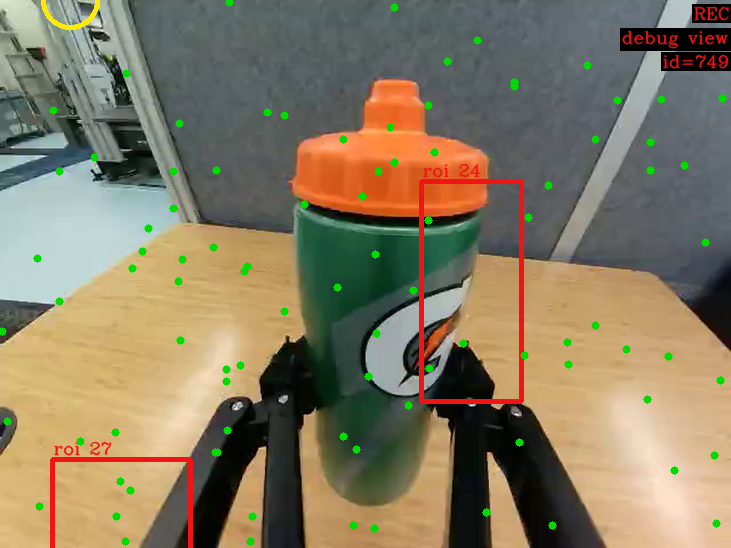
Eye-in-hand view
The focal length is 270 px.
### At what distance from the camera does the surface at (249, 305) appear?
roughly 0.444 m

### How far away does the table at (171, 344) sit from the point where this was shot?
roughly 0.378 m

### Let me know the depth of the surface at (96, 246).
roughly 1.790 m

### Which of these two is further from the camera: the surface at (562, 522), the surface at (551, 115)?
the surface at (551, 115)

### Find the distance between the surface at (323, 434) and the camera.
roughly 0.138 m

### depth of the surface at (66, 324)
roughly 0.392 m

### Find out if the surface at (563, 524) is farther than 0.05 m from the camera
yes

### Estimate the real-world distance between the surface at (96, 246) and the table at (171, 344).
roughly 2.151 m

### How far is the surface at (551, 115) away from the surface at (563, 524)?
roughly 0.567 m

